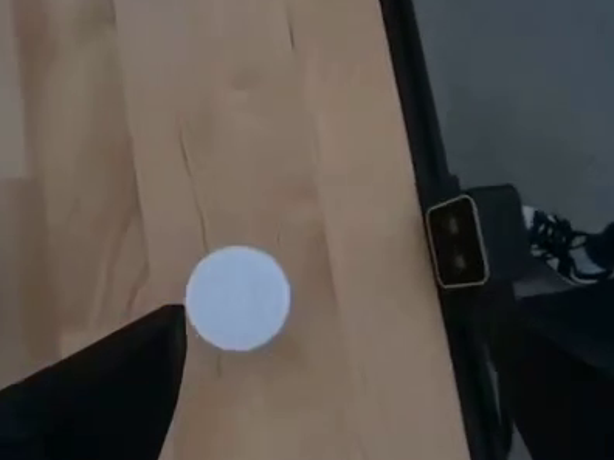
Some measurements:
Question: Roughly how far is the spot at pixel (496, 270) from the black frame rail located at (422, 149) in the actual scene?
Answer: approximately 93 mm

Question: Could you estimate how much farther the spot at pixel (566, 5) is from the camera than the black frame rail located at (422, 149)?
Answer: approximately 1038 mm

Question: Looking at this photo, is the spot at pixel (117, 391) farther from the camera than the spot at pixel (96, 171)?
Answer: no

Question: Distance of the spot at pixel (478, 333) from the lens?
Answer: approximately 270 mm

Question: Distance of the spot at pixel (222, 19) from the lens?
Answer: approximately 284 mm

Question: How much distance separates the camera from the spot at pixel (496, 270)?
Answer: approximately 229 mm

Question: Calculate the distance from the spot at pixel (224, 389) to the spot at pixel (566, 5).
Answer: approximately 1462 mm

